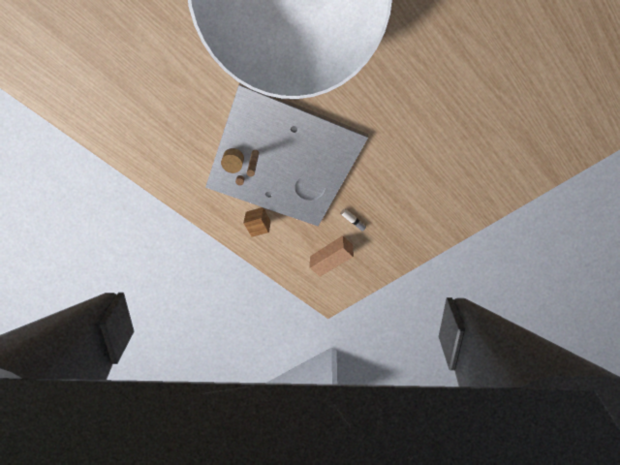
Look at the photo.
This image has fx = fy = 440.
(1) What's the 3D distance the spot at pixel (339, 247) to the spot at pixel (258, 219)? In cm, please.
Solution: 13 cm.
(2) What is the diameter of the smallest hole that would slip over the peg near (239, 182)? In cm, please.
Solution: 1 cm.
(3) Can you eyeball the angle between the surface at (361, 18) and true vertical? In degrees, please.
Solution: 35°.
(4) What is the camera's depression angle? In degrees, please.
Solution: 50°.
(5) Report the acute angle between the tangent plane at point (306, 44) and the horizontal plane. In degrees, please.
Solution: 39°.
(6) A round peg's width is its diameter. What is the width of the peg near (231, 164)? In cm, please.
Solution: 3 cm.
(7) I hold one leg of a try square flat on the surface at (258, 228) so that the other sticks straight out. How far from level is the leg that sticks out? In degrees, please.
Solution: 90°.
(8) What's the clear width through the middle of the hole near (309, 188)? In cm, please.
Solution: 4 cm.
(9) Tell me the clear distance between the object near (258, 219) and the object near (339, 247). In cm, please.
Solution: 9 cm.
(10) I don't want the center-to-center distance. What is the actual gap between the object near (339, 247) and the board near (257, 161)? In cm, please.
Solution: 4 cm.
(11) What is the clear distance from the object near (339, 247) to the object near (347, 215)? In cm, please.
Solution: 3 cm.
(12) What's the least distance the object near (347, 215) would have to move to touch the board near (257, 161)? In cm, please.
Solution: 2 cm.
